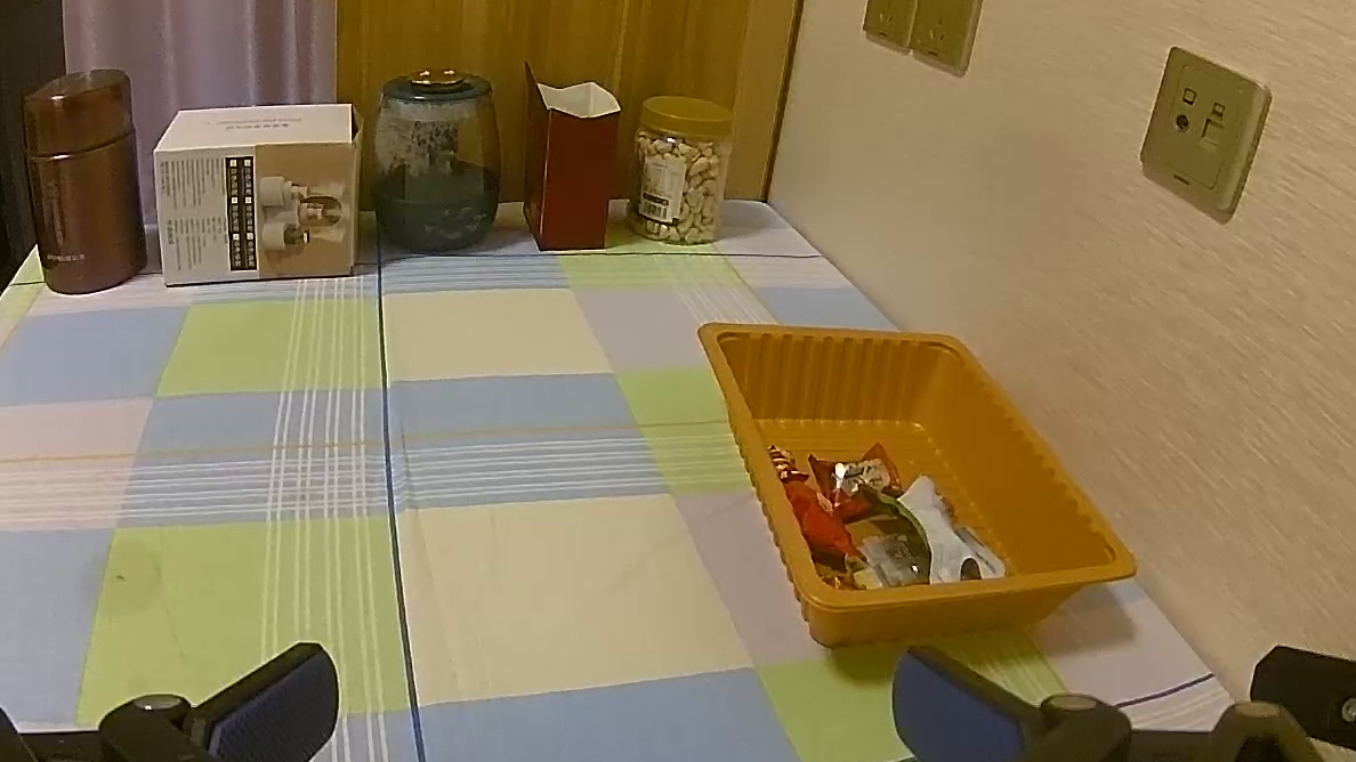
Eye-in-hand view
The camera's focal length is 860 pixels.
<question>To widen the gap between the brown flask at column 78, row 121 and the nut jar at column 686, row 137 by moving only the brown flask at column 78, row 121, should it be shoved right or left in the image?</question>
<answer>left</answer>
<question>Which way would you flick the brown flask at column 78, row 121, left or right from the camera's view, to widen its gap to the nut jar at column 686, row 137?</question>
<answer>left</answer>
